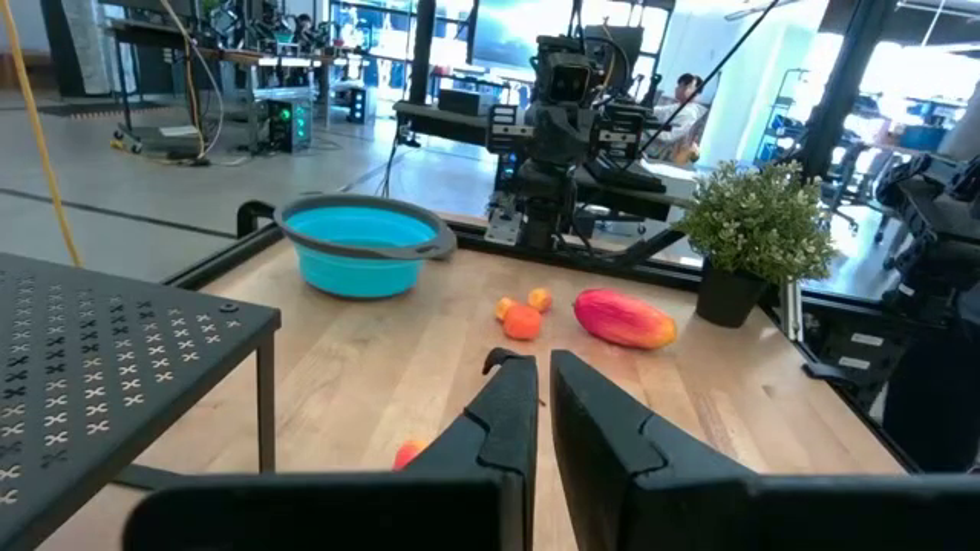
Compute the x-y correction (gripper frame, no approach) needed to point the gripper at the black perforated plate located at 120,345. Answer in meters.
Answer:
The in-plane displacement from the gripper axis to the black perforated plate located at 120,345 amounts to 0.174 m left and 0.045 m down.
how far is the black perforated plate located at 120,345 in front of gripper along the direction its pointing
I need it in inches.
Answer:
About 3.8 in.
